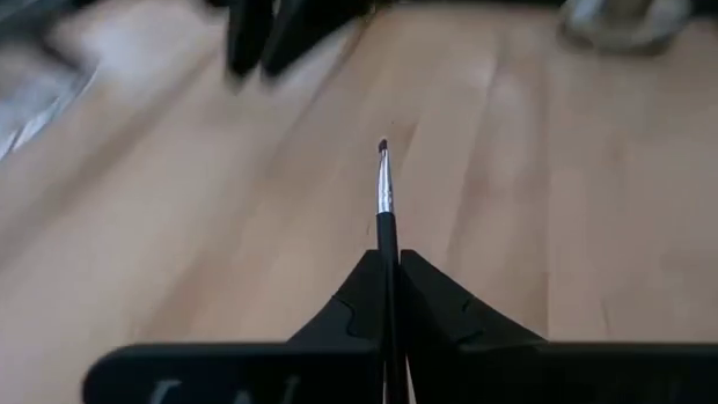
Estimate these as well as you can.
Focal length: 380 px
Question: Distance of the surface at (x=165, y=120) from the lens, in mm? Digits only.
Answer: 294

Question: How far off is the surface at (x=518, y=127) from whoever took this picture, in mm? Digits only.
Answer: 263

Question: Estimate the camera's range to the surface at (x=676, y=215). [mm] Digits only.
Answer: 206

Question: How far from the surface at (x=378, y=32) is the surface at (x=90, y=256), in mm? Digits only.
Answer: 306

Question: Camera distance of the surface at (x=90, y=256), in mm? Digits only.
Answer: 212

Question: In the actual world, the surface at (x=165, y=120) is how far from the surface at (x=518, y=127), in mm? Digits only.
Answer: 267

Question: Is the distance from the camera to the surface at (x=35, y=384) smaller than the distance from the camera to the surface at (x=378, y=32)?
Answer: yes

